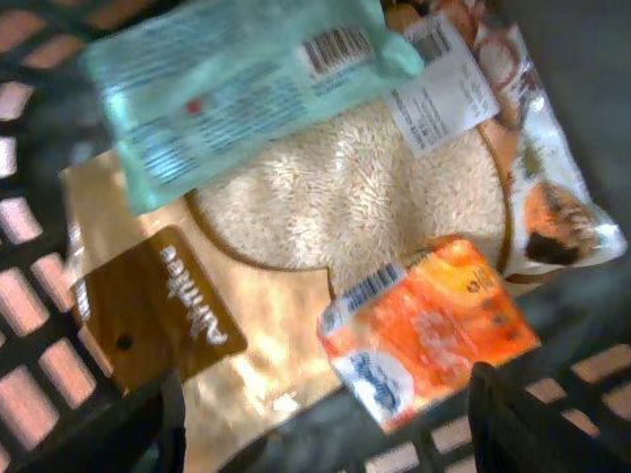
### How far off is the teal packet near (276,63) from the fingertips in each gripper direction (mm)?
Left 18 millimetres / up 61 millimetres / forward 93 millimetres.

### Give the straight-line distance between the barcode near (337,47) and the tool tip. I need it in mm.
Around 114 millimetres.

### How far must the jaws travel forward to reach the level of the small orange packet near (427,319) (mm)?
Around 60 millimetres.

### Based on this wrist cam shot, is the small orange packet near (427,319) left of where the TCP is now? (yes/no)
No.

